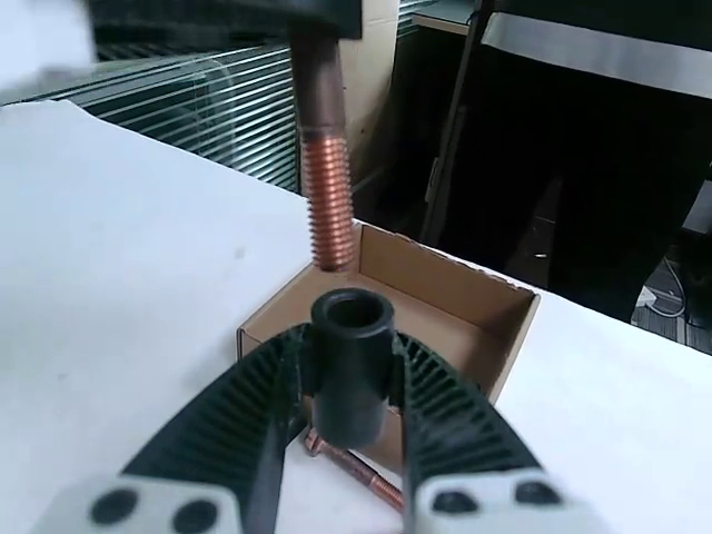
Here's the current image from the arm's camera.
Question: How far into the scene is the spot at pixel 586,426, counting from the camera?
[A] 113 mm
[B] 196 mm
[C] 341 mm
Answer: C

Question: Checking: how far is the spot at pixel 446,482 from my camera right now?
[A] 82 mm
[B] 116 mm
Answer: A

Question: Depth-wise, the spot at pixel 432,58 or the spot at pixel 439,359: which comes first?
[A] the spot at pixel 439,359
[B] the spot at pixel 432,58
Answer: A

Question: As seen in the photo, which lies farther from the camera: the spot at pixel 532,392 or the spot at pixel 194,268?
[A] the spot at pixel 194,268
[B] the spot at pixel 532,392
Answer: A

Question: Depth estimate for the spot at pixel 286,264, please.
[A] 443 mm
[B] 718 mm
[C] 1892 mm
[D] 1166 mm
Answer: A

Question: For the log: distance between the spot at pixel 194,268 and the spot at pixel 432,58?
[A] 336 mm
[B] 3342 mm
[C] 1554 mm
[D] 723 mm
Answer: C

